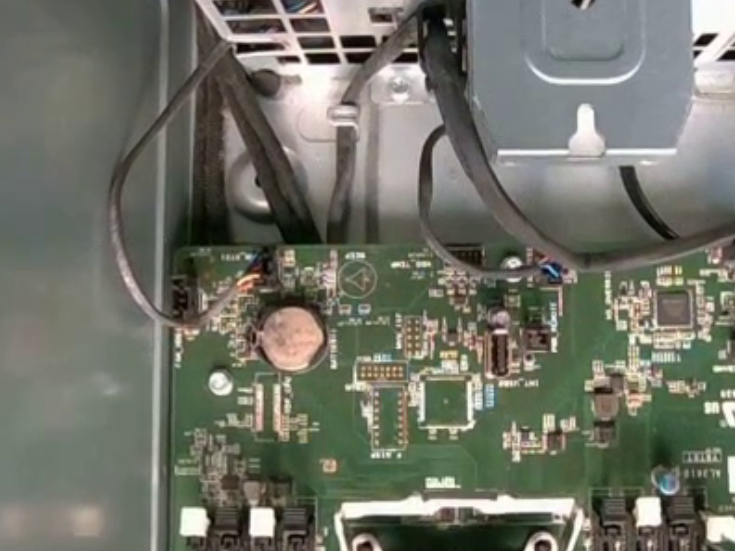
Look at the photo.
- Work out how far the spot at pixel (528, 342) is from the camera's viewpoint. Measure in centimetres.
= 23.1
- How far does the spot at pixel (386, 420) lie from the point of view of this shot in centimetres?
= 23.5
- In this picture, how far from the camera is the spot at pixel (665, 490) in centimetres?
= 21.8
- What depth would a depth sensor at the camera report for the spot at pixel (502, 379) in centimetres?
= 23.3
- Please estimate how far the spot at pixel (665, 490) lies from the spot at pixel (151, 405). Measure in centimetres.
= 16.1
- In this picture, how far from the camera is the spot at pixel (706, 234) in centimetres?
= 22.3
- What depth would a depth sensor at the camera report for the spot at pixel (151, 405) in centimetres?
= 23.4
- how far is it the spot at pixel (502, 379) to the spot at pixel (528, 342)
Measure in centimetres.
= 1.5
